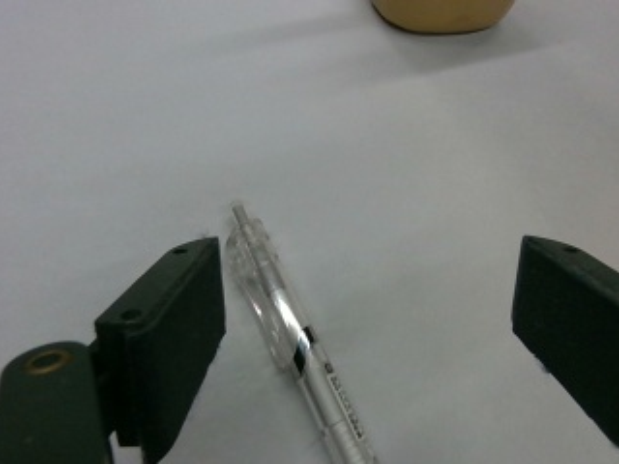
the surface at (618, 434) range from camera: 2.7 inches
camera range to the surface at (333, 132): 7.2 inches
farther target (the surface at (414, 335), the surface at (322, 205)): The surface at (322, 205)
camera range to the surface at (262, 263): 5.8 inches
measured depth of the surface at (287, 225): 6.2 inches
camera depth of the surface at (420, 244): 6.3 inches
